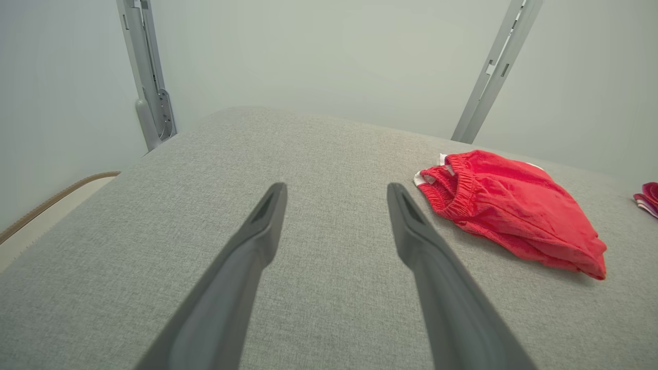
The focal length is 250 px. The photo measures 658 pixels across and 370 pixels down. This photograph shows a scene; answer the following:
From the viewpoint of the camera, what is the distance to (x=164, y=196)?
26.7 centimetres

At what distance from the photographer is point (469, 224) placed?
9.90 inches

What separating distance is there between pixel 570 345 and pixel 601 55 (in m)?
0.830

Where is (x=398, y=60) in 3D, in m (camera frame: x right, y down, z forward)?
(0.196, -0.327, 0.705)

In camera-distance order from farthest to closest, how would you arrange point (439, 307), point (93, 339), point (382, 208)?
1. point (382, 208)
2. point (93, 339)
3. point (439, 307)

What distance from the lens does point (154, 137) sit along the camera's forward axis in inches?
31.58

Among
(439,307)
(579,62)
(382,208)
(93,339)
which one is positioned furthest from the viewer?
(579,62)

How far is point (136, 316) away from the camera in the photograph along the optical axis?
0.572 ft

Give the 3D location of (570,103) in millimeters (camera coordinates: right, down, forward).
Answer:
(710, -215, 703)

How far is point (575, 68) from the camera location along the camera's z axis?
653 mm

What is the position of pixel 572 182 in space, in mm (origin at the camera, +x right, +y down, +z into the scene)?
(424, 11, 419)

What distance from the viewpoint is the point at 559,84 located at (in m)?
0.680

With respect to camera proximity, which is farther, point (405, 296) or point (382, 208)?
point (382, 208)

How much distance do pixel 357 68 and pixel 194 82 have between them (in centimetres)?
53.3

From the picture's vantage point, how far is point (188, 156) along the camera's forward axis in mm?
333

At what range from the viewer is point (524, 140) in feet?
2.568

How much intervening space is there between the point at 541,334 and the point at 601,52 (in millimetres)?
836

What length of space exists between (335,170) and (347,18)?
1.750ft

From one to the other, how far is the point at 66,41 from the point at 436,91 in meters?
0.892

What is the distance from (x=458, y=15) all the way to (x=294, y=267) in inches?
29.01

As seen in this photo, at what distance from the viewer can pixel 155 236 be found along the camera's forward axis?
0.225 meters

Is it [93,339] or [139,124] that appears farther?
[139,124]
